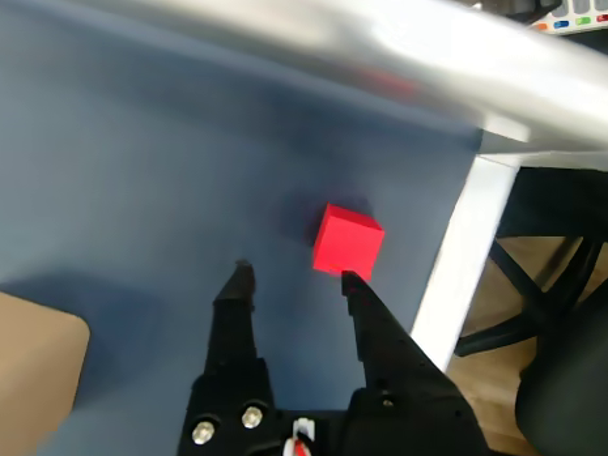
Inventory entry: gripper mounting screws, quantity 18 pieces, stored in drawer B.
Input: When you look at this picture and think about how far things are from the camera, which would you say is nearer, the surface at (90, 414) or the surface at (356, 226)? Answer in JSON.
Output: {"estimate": "surface at (356, 226)"}
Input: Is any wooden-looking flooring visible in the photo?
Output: Yes, at the right side.
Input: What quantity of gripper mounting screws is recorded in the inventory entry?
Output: 18 pieces
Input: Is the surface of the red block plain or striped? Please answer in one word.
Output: Plain
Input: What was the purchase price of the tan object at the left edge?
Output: The purchase price of the tan object cannot be determined from the photo.
